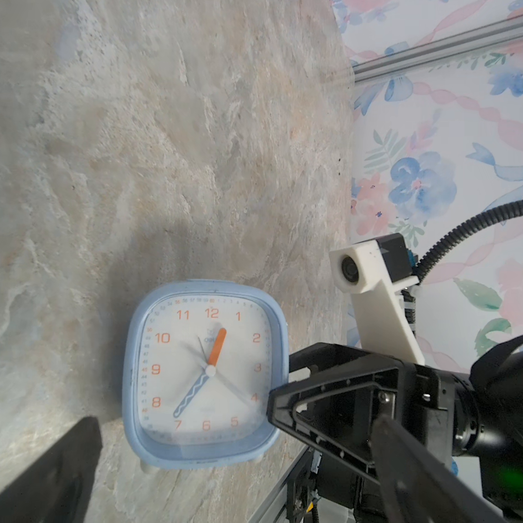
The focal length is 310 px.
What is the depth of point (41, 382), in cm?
14.4
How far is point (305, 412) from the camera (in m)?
0.174
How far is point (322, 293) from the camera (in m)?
0.543
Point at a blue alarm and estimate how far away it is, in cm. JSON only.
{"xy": [206, 345], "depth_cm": 17.0}
